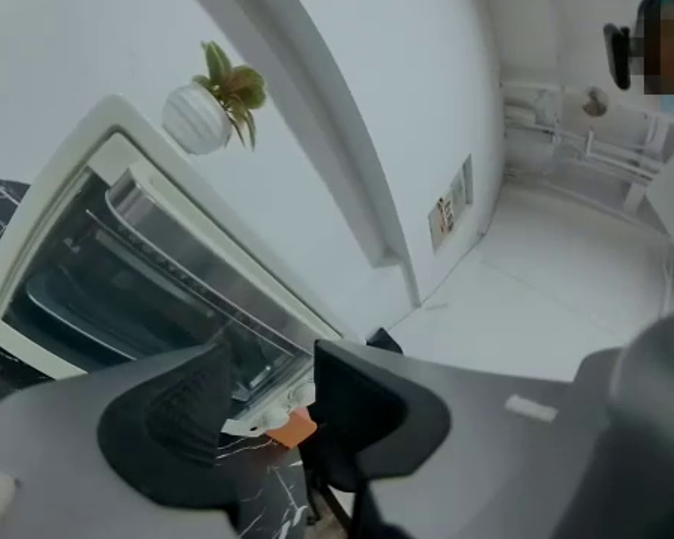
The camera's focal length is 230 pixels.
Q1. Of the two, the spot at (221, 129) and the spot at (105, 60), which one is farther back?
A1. In this photo, of the spot at (221, 129) and the spot at (105, 60), the more distant one is the spot at (105, 60).

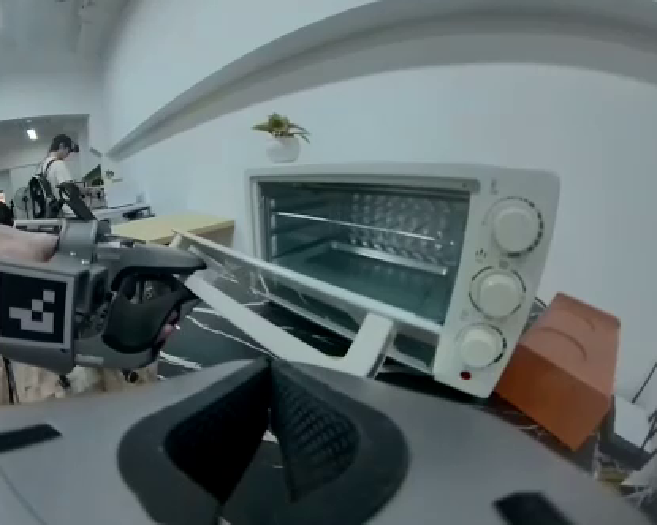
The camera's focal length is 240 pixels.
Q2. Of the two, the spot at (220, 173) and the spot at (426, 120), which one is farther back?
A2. In this photo, of the spot at (220, 173) and the spot at (426, 120), the more distant one is the spot at (220, 173).

